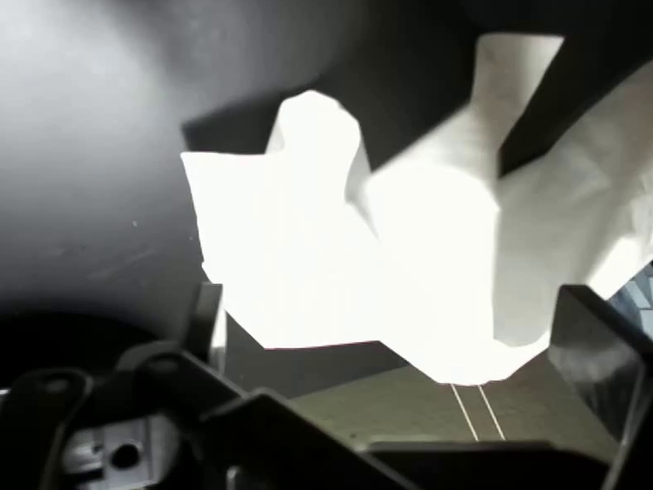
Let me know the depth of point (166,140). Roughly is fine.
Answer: 174 millimetres
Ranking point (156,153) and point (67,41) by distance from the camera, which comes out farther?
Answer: point (156,153)
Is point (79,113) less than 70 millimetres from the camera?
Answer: no
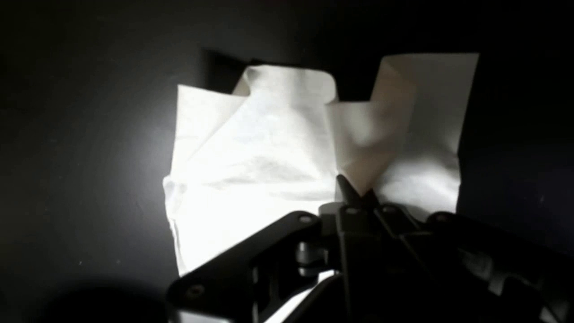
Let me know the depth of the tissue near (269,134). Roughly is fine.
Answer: 160 millimetres
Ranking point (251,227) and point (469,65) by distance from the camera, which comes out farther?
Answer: point (251,227)
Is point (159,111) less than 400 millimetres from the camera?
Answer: yes
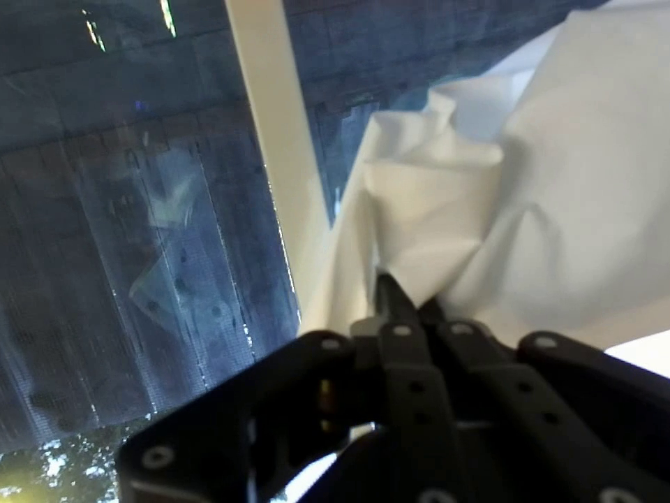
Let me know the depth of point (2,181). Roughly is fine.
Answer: 1400 millimetres
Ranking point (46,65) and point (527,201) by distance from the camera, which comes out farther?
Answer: point (46,65)
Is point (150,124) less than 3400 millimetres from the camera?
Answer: yes
